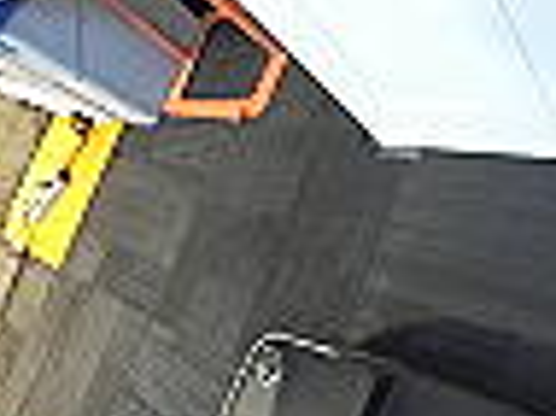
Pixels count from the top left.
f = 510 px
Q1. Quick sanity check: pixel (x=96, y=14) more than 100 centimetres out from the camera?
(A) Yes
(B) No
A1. (A)

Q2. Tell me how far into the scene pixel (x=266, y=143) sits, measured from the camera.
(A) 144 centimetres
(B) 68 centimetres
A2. (A)

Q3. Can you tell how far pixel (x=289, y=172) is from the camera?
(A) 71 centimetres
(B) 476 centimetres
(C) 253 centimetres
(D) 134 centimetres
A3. (D)

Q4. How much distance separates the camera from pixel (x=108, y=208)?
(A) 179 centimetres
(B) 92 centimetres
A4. (A)

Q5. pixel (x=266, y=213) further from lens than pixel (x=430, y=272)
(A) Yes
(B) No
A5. (A)

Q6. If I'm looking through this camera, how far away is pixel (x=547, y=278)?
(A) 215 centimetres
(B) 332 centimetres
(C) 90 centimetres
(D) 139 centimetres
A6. (C)

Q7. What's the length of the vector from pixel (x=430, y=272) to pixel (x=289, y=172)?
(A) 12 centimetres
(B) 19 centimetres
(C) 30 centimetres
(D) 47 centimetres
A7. (D)

